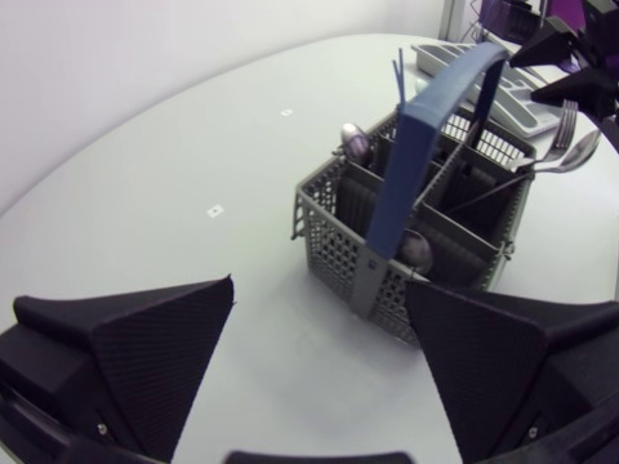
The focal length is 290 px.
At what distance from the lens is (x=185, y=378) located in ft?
0.232

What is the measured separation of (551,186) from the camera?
0.362 m

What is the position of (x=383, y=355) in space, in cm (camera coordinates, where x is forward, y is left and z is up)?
(24.6, -6.7, -11.4)

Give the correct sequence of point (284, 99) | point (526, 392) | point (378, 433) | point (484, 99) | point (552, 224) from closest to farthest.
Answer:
point (526, 392) → point (378, 433) → point (484, 99) → point (552, 224) → point (284, 99)

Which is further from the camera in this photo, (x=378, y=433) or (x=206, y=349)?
(x=378, y=433)

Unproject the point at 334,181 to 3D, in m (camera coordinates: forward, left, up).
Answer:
(0.239, -0.021, 0.042)

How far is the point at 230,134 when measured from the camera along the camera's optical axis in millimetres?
443

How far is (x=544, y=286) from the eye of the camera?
0.876 ft

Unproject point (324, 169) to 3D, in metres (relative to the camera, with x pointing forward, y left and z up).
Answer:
(0.222, -0.011, 0.048)

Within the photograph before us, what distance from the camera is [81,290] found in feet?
0.923

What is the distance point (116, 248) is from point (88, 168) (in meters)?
0.233

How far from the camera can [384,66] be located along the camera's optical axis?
599mm

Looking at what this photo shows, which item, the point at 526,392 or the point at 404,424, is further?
the point at 404,424

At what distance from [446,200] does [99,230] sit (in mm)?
455

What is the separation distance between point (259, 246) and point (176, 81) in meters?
0.483

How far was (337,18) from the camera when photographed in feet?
2.372

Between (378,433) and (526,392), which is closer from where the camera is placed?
(526,392)

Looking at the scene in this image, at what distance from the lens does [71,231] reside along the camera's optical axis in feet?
1.102

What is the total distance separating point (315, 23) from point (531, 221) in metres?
0.753

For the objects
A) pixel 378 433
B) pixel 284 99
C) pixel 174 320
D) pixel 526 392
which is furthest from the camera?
pixel 284 99

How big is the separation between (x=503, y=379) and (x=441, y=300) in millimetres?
34

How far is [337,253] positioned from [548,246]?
309 mm

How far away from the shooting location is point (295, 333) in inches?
10.30
